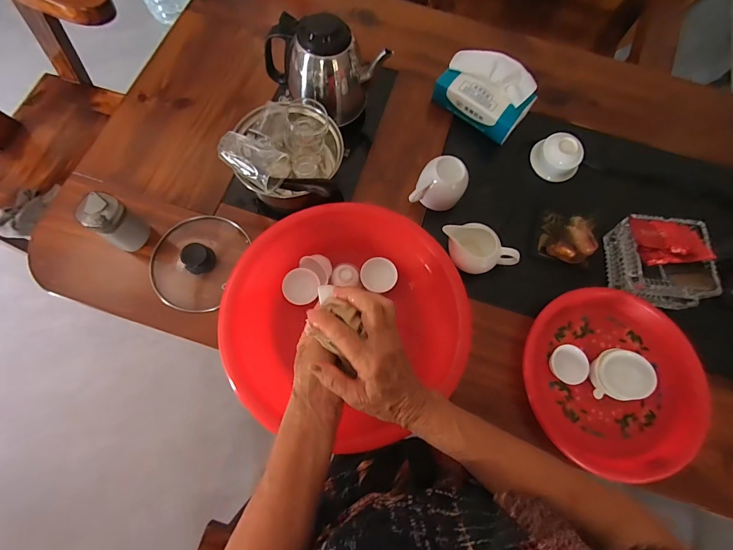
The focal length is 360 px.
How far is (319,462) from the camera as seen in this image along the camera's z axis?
32.8 cm

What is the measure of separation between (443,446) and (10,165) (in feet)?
4.24

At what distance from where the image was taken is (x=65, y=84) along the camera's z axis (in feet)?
3.42

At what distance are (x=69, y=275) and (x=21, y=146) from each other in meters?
0.77

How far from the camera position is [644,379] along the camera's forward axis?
46.5 cm

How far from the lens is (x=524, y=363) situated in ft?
1.64

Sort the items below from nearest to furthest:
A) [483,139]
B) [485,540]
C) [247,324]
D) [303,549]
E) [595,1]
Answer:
[485,540], [303,549], [247,324], [483,139], [595,1]

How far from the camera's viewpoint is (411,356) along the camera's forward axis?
532mm

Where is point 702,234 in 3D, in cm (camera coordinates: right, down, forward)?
(50.5, -6.2, 53.6)

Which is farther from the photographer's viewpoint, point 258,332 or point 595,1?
point 595,1

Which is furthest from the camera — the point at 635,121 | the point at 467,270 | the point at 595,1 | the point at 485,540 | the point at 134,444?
the point at 595,1

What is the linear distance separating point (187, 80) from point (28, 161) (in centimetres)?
68.8

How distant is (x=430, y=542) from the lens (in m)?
0.26

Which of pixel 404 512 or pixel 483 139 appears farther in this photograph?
pixel 483 139

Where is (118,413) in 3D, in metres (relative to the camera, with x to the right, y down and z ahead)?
(-0.769, 0.431, 1.103)

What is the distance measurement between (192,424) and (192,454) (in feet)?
0.30

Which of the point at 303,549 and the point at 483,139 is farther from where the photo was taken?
the point at 483,139

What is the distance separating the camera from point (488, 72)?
0.59 meters

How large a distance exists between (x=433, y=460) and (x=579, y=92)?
730mm

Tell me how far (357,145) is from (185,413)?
1.03 metres

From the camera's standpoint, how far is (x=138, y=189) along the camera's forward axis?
583 mm

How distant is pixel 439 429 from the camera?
0.33 m

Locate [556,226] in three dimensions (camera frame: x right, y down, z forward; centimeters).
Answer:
(31.6, -8.0, 59.4)
